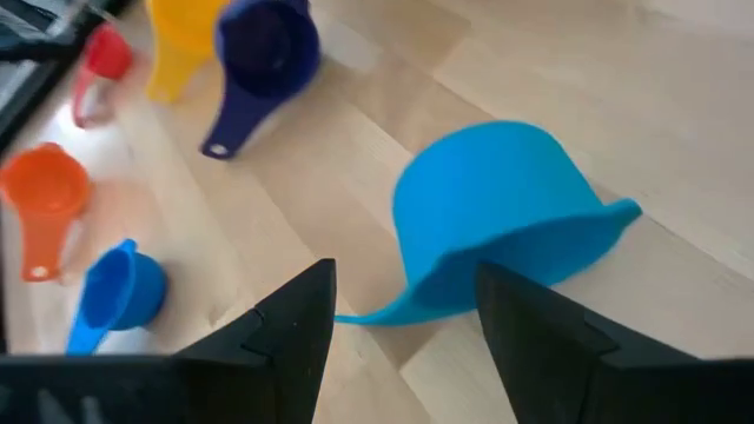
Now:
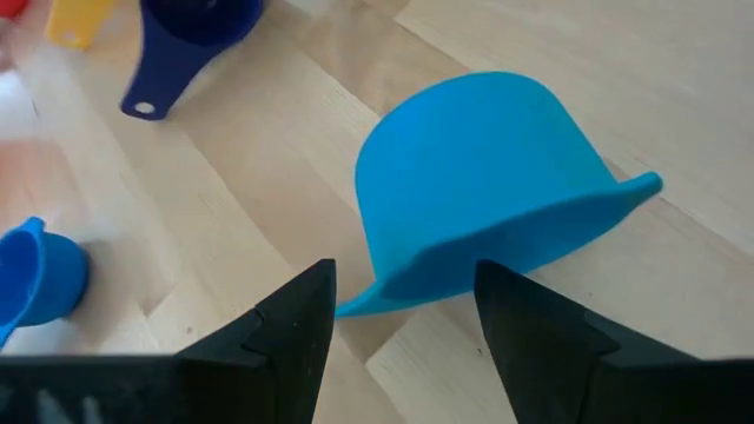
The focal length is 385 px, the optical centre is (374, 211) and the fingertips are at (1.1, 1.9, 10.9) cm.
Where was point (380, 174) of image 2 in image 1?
[411, 200]
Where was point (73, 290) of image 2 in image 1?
[153, 302]
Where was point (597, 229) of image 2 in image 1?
[595, 249]
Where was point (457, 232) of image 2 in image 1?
[469, 243]
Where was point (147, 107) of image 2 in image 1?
[220, 149]
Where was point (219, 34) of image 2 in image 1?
[282, 88]
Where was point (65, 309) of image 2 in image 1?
[145, 318]
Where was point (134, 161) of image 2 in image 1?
[208, 194]
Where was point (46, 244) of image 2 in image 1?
[137, 262]
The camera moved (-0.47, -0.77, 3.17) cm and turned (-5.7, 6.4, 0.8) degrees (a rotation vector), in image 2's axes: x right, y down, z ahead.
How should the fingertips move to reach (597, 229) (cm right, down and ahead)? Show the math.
Match in image 1: (595, 249)
Lens distortion: small
Corrected for the turn = (595, 249) rotated by (5.7, -6.4, -0.8) degrees = (540, 207)
Shift in x = 540 − 597 = -57 px
Pixels from centre = 540 − 374 = 166 px
Depth = (focal length × move right − pixels from centre × move ahead) / shift = (385 × (-0.47) − 166 × 3.17) / (-57) = (-180.95 − 526.22) / (-57) = -707.17 / (-57) = 12.4 cm
Right of the camera = (x − centre x) × depth / focal length = (597 − 374) × 12.4 / 385 = 7.2 cm
Down from the camera = (y − centre y) × depth / focal length = (229 − 211) × 12.4 / 385 = 0.6 cm
From the fingertips = (right, down, depth) − fingertips = (7.2, 0.6, 12.4) − (1.1, 1.9, 10.9) = (6.1, -1.3, 1.5) cm
If I closed now, would that point be between the fingertips? no
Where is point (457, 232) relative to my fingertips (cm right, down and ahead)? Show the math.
Match in image 1: (469, 243)
Lens distortion: small
Corrected for the turn = (469, 243) rotated by (5.7, -6.4, -0.8) degrees = (424, 203)
Shift in x = 424 − 457 = -33 px
Pixels from centre = 424 − 374 = 50 px
Depth = (focal length × move right − pixels from centre × move ahead) / shift = (385 × (-0.47) − 50 × 3.17) / (-33) = (-180.95 − 158.5) / (-33) = -339.45 / (-33) = 10.3 cm
Right of the camera = (x − centre x) × depth / focal length = (457 − 374) × 10.3 / 385 = 2.2 cm
Down from the camera = (y − centre y) × depth / focal length = (232 − 211) × 10.3 / 385 = 0.6 cm
From the fingertips = (right, down, depth) − fingertips = (2.2, 0.6, 10.3) − (1.1, 1.9, 10.9) = (1.1, -1.3, -0.6) cm
If I closed now, would that point be between the fingertips? maybe
